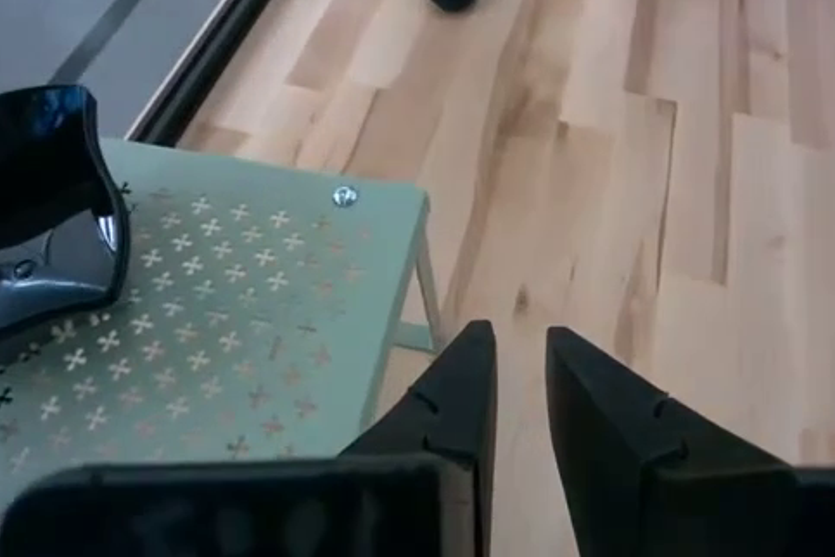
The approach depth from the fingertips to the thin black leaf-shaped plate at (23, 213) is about 9.4 centimetres.
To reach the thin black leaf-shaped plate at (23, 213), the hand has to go left.
